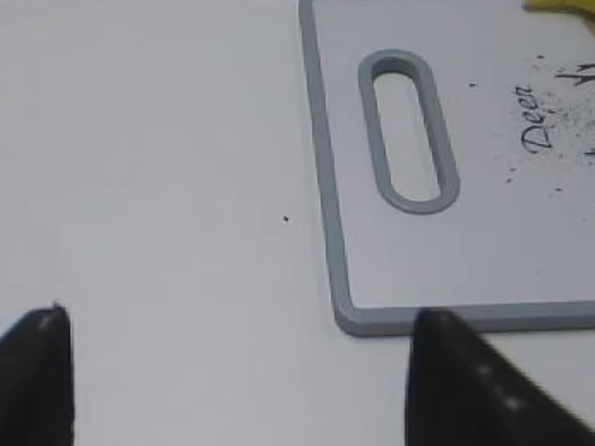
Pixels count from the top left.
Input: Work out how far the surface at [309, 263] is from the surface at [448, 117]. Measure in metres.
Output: 0.113
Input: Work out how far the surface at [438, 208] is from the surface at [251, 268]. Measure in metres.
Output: 0.093
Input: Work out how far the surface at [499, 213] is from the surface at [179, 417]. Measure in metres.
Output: 0.175
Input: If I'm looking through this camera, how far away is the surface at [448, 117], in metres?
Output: 0.440
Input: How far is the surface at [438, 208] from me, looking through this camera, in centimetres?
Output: 40.8
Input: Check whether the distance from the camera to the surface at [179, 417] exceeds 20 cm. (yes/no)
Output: yes
